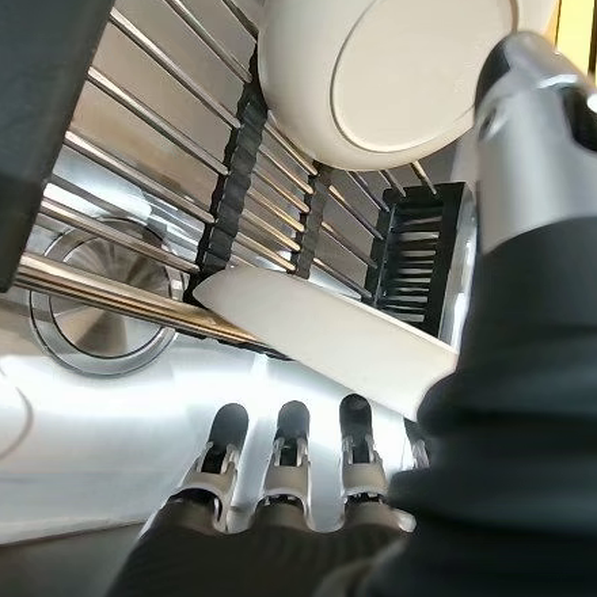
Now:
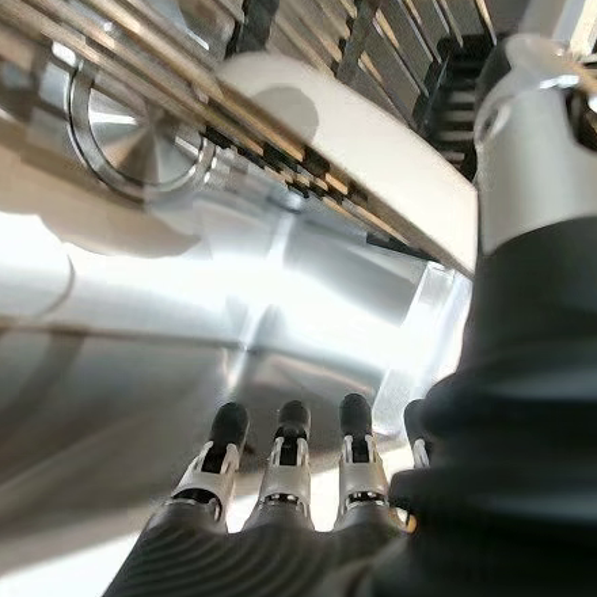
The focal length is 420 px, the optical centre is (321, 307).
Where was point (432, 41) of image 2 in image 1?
[378, 195]
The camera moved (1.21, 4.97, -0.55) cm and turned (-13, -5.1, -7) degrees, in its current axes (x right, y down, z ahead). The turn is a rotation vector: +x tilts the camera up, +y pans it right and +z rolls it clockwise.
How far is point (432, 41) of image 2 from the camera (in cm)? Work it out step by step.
Same point in image 1: (378, 195)
Lens distortion: small
Corrected for the turn = (378, 195) rotated by (13, 5.1, 7) degrees = (445, 93)
Disparity in y = 93 − 41 = 52 px
Pixels from centre = 93 − 307 = -214 px
Depth = (focal length × move down − pixels from centre × move ahead) / disparity = (420 × 4.97 − (-214) × (-0.55)) / 52 = (2087.4 − 117.7) / 52 = 1969.7 / 52 = 37.9 cm
